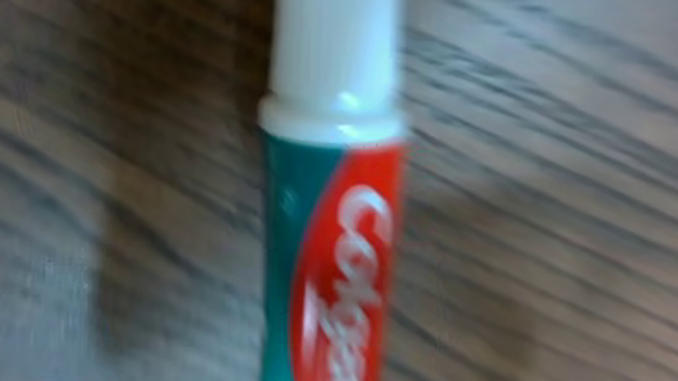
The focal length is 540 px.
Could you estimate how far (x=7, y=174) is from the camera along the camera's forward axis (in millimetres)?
94

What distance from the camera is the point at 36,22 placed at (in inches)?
3.38

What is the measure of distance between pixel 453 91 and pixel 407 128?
0.010 meters

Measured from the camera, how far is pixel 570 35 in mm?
93

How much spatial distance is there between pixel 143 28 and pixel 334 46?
0.111 ft

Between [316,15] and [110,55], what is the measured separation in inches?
1.46

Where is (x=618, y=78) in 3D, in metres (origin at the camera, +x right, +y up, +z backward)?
(0.049, 0.020, -0.095)

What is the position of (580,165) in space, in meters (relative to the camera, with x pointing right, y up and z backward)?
(0.045, 0.005, -0.100)

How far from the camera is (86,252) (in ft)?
0.326

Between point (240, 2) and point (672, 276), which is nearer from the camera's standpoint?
point (240, 2)

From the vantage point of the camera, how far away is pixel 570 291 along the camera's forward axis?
10.9 centimetres

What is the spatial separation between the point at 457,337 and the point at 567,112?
5.0 cm

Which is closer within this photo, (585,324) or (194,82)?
(194,82)

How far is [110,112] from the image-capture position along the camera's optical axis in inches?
3.60

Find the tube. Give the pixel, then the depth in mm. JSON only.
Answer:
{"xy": [334, 257], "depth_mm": 80}

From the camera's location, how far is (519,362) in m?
0.114

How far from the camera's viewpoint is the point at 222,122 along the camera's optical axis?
9.3 centimetres
